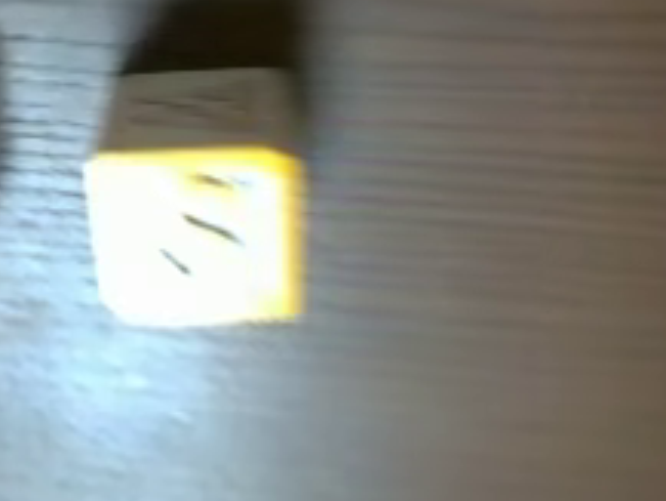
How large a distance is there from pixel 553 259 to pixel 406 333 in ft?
0.10

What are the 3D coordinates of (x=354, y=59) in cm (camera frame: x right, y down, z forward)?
(0.3, -3.2, 17.3)

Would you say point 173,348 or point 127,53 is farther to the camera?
point 173,348

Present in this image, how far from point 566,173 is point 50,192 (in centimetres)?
9.3

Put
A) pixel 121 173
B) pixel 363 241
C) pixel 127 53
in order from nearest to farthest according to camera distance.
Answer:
pixel 121 173
pixel 127 53
pixel 363 241

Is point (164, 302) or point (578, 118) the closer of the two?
point (164, 302)

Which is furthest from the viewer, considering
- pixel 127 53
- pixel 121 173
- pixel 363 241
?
pixel 363 241

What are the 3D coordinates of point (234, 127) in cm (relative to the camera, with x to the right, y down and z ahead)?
(-1.5, -1.9, 15.2)

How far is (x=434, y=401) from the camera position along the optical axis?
0.22 meters

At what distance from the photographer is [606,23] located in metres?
0.17

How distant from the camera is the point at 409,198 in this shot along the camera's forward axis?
18.8cm

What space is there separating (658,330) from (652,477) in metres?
0.04

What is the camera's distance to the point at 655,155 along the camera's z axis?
0.618ft

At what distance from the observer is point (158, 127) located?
15.2 cm

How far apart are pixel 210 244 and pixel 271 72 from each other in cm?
3.4

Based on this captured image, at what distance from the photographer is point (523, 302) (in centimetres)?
20.3

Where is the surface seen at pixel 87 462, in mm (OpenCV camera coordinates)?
(-55, 48, 219)

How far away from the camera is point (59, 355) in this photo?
7.94 inches

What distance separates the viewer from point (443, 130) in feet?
0.60

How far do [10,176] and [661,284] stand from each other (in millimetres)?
125

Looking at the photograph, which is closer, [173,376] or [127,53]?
[127,53]

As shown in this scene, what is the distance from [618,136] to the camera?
0.19 metres

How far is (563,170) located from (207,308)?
7.0cm
